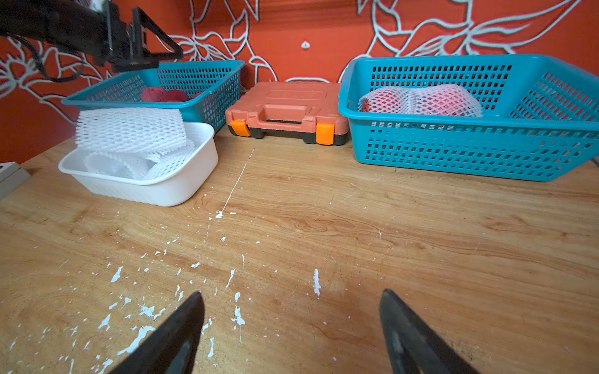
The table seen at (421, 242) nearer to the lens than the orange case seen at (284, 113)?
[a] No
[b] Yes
[b]

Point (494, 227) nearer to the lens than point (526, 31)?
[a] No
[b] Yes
[b]

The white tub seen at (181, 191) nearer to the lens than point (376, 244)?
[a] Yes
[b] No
[b]

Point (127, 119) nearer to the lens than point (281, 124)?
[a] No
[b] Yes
[b]

